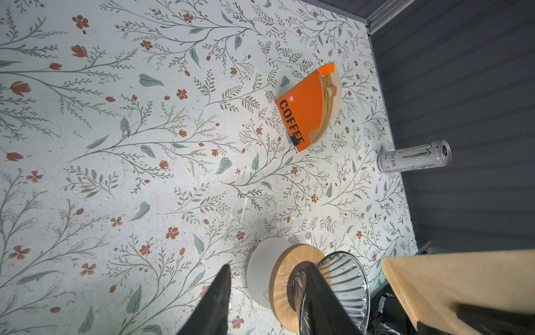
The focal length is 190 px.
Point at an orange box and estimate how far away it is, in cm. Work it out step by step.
Location: (311, 103)
Edge pixels: (298, 83), (328, 124)
Apparent size = sqrt((328 - 298)^2 + (124 - 83)^2) = 51 px
Real size: about 8.6 cm
Depth = focal length * real size / apparent size = 190 * 8.6 / 51 = 32.0 cm
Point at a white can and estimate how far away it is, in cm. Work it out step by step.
Location: (432, 155)
Edge pixels: (412, 147), (415, 169)
Apparent size = sqrt((415 - 412)^2 + (169 - 147)^2) = 22 px
Real size: about 5.2 cm
Depth = focal length * real size / apparent size = 190 * 5.2 / 22 = 44.9 cm
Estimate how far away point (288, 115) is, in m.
0.379
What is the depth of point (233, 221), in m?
0.318
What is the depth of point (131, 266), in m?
0.243
